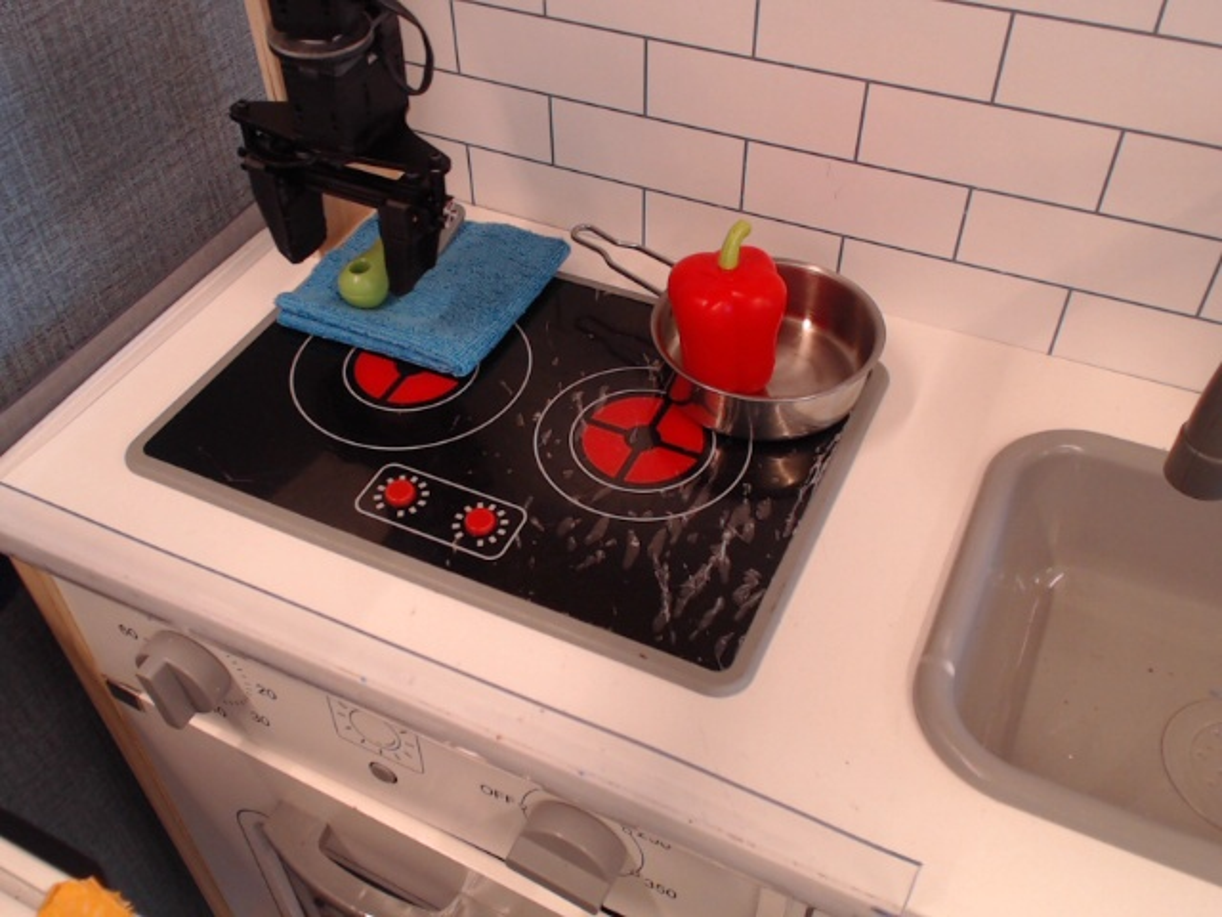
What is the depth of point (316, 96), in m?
0.45
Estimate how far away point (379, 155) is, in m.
0.47
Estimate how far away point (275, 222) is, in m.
0.51
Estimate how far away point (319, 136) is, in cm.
46.4
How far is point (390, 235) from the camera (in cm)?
48.2
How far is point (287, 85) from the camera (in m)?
0.45
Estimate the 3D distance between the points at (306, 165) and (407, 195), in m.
0.05
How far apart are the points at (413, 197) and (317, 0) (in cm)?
8.2
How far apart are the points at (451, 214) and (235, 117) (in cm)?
10.0
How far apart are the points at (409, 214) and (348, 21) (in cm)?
7.6
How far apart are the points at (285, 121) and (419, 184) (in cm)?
6.5
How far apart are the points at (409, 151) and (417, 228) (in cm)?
3.1
